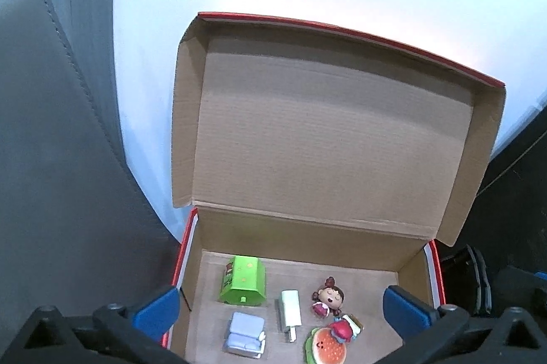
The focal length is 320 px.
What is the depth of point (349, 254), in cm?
43.1
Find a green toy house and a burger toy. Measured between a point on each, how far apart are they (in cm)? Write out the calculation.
Green toy house: at (242, 286), depth ≈ 37.4 cm
Burger toy: at (324, 352), depth ≈ 36.0 cm
Offset across the image ≈ 12.8 cm
Depth offset = 37.4 - 36.0 = 1.4 cm
Distance = √(offset across the image² + depth offset²) = √(12.8² + 1.4²) = 12.9 cm
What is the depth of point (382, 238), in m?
0.390
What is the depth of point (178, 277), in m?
0.315
